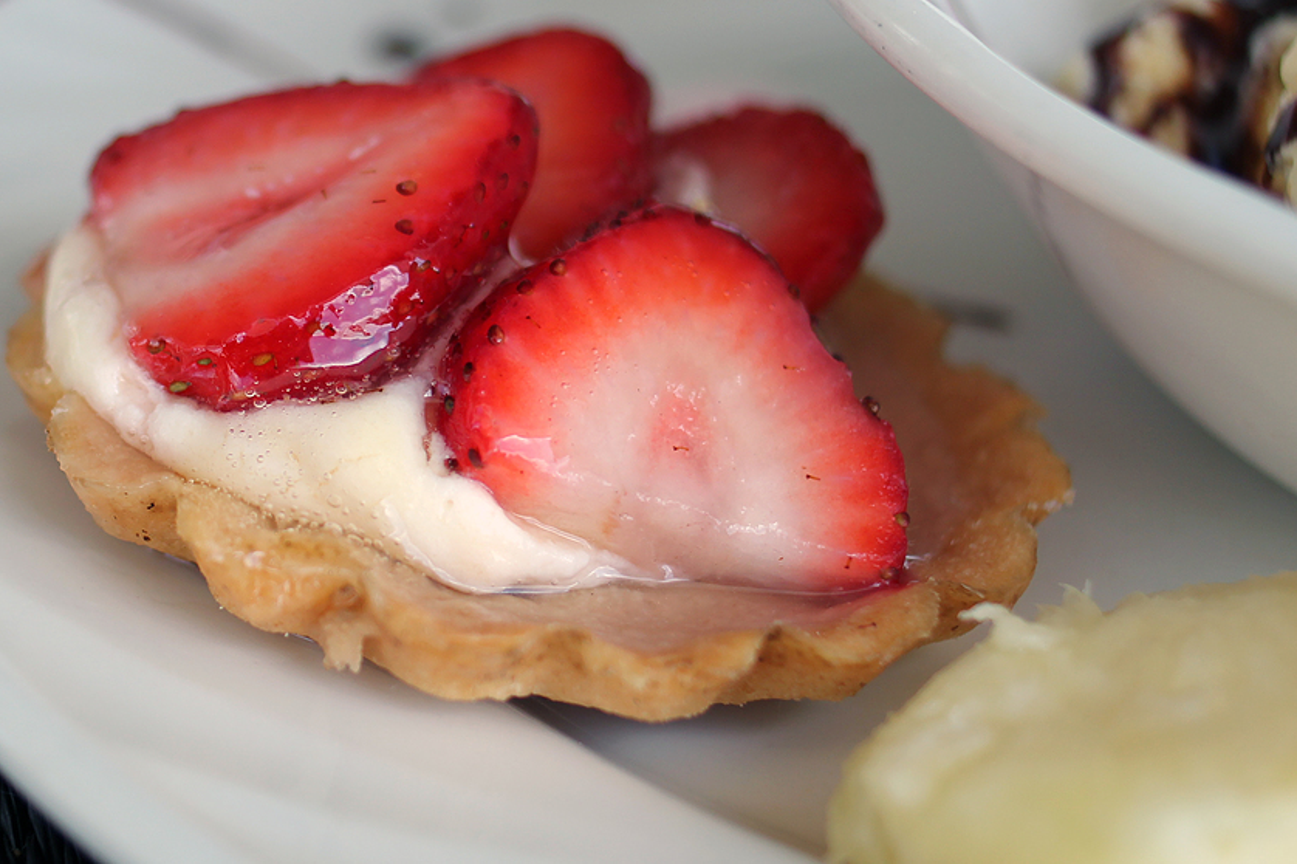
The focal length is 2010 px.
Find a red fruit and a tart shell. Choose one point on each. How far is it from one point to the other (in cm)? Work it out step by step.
Red fruit: at (674, 415), depth: about 14.7 cm
Tart shell: at (612, 624), depth: about 14.3 cm
Difference across the image: about 1.5 cm
Depth difference = 14.7 - 14.3 = 0.4 cm
Distance = sqrt(difference across the image^2 + depth difference^2) = sqrt(1.5^2 + 0.4^2) = 1.6 cm
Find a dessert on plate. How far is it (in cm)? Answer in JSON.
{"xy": [527, 384], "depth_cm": 14.4}
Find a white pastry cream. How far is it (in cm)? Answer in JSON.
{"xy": [305, 449], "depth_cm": 14.6}
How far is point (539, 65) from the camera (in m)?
0.176
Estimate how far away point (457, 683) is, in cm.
14.0
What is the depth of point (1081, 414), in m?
0.182
